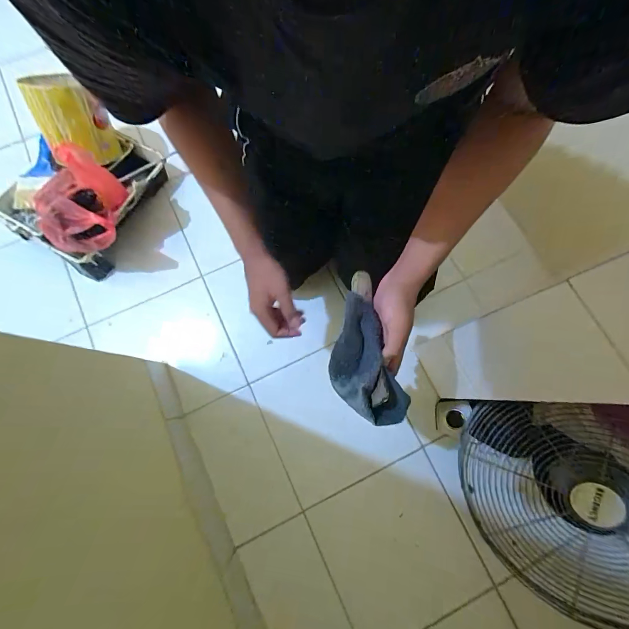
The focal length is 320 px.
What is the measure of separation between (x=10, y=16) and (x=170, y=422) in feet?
4.78

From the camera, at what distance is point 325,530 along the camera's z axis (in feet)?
2.26

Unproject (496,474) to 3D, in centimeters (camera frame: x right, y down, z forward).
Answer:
(38.2, 33.5, 66.6)

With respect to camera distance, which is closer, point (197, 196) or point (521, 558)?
point (521, 558)

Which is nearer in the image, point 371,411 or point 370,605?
point 371,411

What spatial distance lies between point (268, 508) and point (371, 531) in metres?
0.23

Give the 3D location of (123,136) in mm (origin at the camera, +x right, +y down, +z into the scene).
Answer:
(-480, -447, 798)

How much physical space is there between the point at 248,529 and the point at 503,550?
1.689 ft

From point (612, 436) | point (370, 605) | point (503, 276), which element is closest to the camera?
point (612, 436)

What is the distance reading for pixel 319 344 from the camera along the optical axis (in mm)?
786

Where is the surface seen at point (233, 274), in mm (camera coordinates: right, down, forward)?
(-214, -104, 836)

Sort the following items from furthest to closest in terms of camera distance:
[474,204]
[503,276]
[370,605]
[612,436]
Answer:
[503,276] > [370,605] > [612,436] > [474,204]

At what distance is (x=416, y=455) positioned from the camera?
0.73 m

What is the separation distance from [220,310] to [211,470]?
1.222ft

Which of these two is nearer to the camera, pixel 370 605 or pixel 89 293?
pixel 370 605

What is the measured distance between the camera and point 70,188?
0.67 meters

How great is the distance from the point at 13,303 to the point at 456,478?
138.7 centimetres

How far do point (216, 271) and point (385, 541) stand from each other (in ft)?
2.42

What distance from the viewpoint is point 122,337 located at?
30.57 inches

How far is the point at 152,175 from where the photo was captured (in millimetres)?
806

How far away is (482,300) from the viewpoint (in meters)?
0.80

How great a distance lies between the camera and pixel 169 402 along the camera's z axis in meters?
0.72

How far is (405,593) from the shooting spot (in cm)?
64.8
